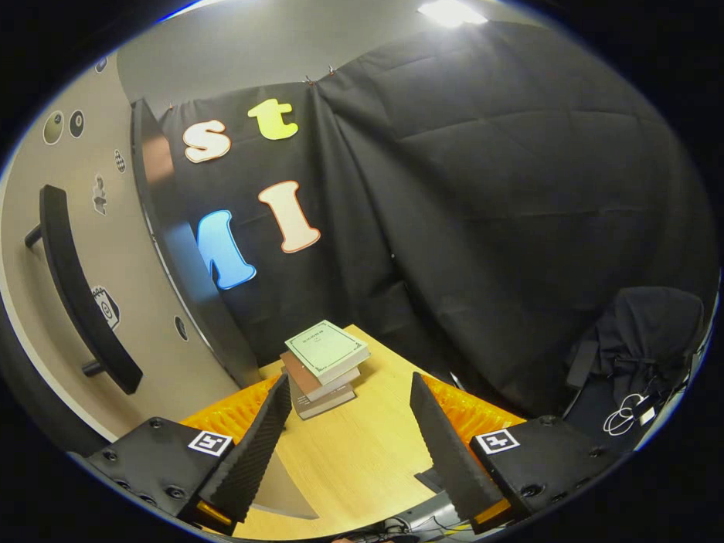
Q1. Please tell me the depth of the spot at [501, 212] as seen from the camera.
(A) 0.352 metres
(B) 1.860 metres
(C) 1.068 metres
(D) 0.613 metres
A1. D

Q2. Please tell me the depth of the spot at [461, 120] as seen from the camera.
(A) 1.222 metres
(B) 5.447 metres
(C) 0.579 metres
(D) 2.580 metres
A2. C

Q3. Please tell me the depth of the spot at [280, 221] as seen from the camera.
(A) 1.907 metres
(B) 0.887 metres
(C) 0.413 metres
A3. B

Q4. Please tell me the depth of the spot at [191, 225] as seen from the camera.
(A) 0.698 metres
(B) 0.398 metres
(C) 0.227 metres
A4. A

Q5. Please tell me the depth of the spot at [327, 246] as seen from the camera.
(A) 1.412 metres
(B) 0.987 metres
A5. B

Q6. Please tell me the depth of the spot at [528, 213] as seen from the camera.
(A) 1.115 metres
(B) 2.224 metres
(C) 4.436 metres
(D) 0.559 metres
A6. D

